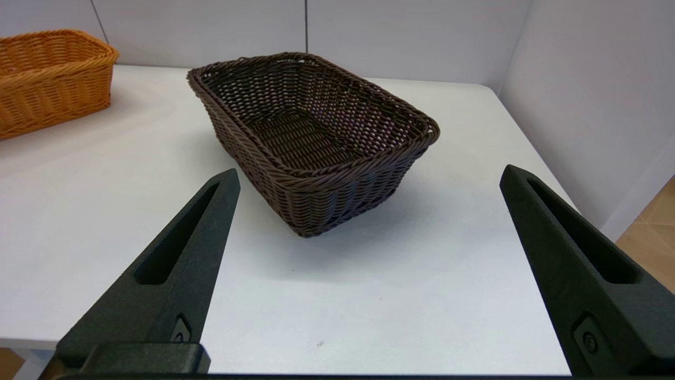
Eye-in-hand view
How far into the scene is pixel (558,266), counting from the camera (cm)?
Its depth is about 8.7cm.
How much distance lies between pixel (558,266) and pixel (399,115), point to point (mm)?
~329mm
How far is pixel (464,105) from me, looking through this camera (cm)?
Roughly 61.4cm.
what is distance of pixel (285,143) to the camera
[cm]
It's about 47.3cm away.
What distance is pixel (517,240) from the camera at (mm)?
Somewhere near 356mm.
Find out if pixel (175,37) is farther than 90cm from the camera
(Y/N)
N
